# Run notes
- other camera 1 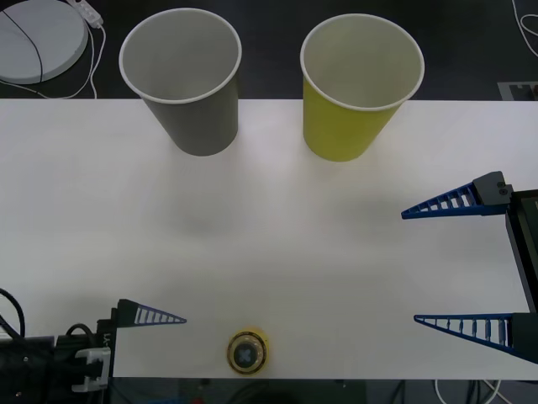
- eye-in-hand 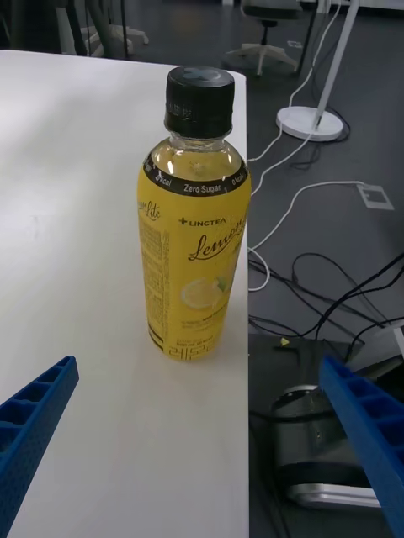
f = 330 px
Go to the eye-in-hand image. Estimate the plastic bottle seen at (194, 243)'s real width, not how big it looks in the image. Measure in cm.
5.9
